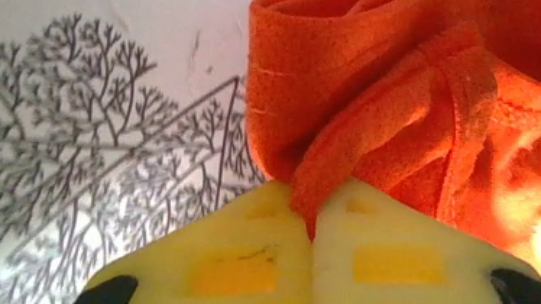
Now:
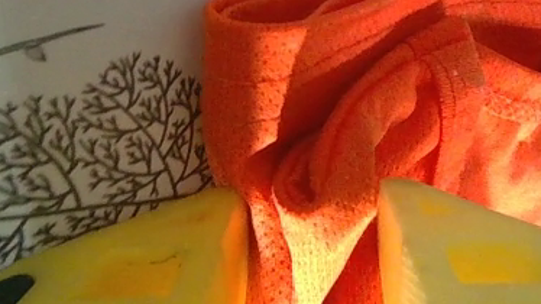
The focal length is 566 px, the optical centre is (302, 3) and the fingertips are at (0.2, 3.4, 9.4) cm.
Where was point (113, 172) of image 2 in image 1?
[55, 115]
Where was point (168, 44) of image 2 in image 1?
[105, 10]
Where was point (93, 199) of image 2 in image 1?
[35, 135]
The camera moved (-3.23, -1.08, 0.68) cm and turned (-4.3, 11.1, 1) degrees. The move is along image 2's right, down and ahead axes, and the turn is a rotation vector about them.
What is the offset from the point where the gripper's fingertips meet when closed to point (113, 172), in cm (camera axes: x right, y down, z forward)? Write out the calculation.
In image 1: (55, 115)
Lens distortion: small
Corrected for the turn = (55, 115) rotated by (4.3, -11.1, -1) degrees = (-83, 87)
Parallax in x = -83 - 113 = -196 px
Pixels from centre = -83 - 302 = -385 px
Depth = (focal length · move right - pixels from centre · move ahead) / parallax = (566 · (-3.23) - (-385) · 0.68) / (-196) = (-1828.18 - (-261.8)) / (-196) = -1566.38 / (-196) = 8.0 cm
Right of the camera = (x - centre x) · depth / focal length = (113 - 302) · 8.0 / 566 = -2.7 cm
Down from the camera = (y - centre y) · depth / focal length = (172 - 3) · 8.0 / 566 = 2.4 cm
From the fingertips = (right, down, depth) - fingertips = (-2.7, 2.4, 8.0) - (0.2, 3.4, 9.4) = (-2.9, -1.0, -1.4) cm
Would the fingertips close on that exact spot? maybe
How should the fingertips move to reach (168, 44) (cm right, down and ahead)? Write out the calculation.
In image 1: (105, 10)
Lens distortion: small
Corrected for the turn = (105, 10) rotated by (4.3, -11.1, -1) degrees = (-29, -29)
Parallax in x = -29 - 168 = -197 px
Pixels from centre = -29 - 302 = -331 px
Depth = (focal length · move right - pixels from centre · move ahead) / parallax = (566 · (-3.23) - (-331) · 0.68) / (-197) = (-1828.18 - (-225.08)) / (-197) = -1603.1 / (-197) = 8.1 cm
Right of the camera = (x - centre x) · depth / focal length = (168 - 302) · 8.1 / 566 = -1.9 cm
Down from the camera = (y - centre y) · depth / focal length = (44 - 3) · 8.1 / 566 = 0.6 cm
From the fingertips = (right, down, depth) - fingertips = (-1.9, 0.6, 8.1) - (0.2, 3.4, 9.4) = (-2.1, -2.8, -1.3) cm
Would the fingertips close on that exact spot? no
